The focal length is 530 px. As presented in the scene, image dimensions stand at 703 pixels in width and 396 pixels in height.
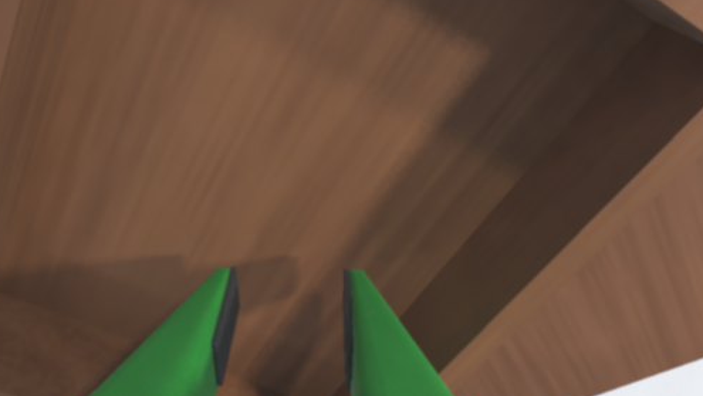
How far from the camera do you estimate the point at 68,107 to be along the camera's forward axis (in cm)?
13.8

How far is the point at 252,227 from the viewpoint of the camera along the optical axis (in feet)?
0.530

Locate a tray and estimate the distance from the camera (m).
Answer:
(301, 152), 0.149 m

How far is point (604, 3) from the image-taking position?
0.132 metres

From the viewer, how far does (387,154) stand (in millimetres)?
151

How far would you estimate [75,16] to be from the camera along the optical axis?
126 millimetres

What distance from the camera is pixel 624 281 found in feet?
0.606

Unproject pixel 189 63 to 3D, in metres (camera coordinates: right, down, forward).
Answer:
(-0.041, -0.035, 0.133)

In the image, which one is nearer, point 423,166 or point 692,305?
point 423,166

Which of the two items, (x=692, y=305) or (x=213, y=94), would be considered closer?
(x=213, y=94)

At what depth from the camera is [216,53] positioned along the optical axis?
5.22 inches

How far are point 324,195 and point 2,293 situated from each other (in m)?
0.113

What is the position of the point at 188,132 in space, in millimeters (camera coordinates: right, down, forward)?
(-45, -18, 144)

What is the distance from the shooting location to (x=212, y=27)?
0.129 meters

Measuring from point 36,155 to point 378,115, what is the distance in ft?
0.316

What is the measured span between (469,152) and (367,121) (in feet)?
0.101

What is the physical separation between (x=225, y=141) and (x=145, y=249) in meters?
0.047
